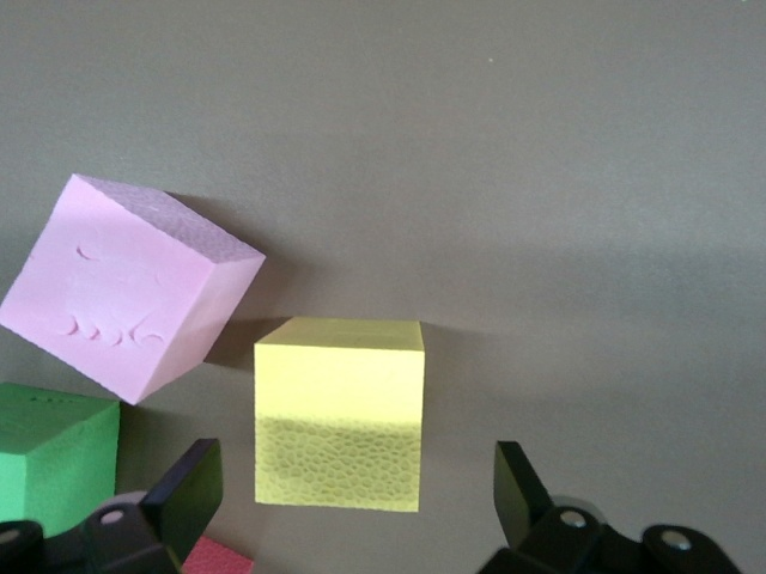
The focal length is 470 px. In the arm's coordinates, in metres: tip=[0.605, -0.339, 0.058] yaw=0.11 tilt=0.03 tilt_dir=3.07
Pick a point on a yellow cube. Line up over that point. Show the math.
Yellow cube: at (338, 413)
Where the gripper would land: (358, 463)
Offset right in the picture ≈ -0.006 m
Offset up in the picture ≈ 0.019 m
Picture right, in the arm's axes = (cos(yaw), sin(yaw)) = (cos(0.11), sin(0.11)) = (0.994, 0.110)
Picture up, in the arm's axes = (-sin(yaw), cos(yaw)) = (-0.110, 0.994)
Move = offset right · picture right + offset up · picture up = -0.006 · (0.994, 0.110) + 0.019 · (-0.110, 0.994) = (-0.008, 0.018) m
New position = tip + move = (0.605, -0.339) + (-0.008, 0.018) = (0.597, -0.321) m
Length of the move = √((-0.008)² + 0.018²) = 0.01970 m
Lined up before the move (within 0.02 m)? 0.01970 < 0.02, so yes
